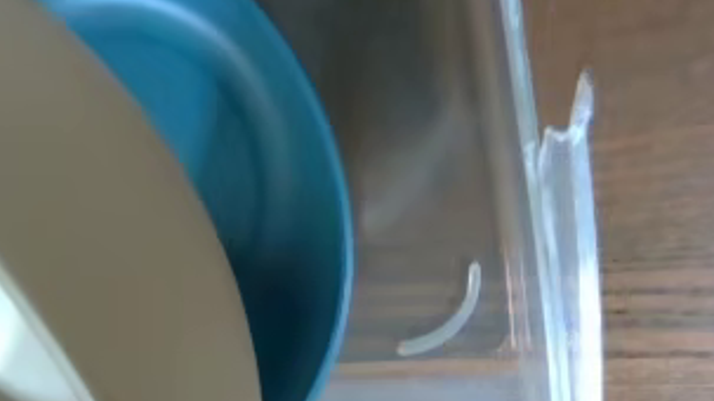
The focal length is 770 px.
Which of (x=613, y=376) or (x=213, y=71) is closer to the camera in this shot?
(x=213, y=71)

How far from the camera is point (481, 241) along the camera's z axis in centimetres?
23.9

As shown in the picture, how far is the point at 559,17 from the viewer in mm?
218

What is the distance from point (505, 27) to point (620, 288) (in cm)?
8.2

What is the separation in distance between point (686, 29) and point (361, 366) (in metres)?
0.134

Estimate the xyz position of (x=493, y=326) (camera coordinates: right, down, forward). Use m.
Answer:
(0.041, 0.039, 0.246)

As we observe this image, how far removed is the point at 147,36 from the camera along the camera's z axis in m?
0.220

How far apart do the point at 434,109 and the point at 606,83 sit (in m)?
0.045

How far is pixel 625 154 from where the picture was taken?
0.741 ft

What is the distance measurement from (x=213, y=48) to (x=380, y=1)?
49 mm

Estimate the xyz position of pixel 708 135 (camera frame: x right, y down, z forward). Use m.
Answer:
(0.089, -0.016, 0.221)

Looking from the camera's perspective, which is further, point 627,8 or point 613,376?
point 613,376

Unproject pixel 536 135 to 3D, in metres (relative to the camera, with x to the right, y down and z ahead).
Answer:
(0.048, -0.018, 0.228)

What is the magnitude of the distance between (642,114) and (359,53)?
0.253 feet

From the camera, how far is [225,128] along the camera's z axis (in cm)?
22.5

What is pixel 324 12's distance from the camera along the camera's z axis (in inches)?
8.88

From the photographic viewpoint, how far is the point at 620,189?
0.229m

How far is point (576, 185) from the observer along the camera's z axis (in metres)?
0.230

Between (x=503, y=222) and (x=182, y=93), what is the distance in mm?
102

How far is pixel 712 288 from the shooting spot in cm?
23.3
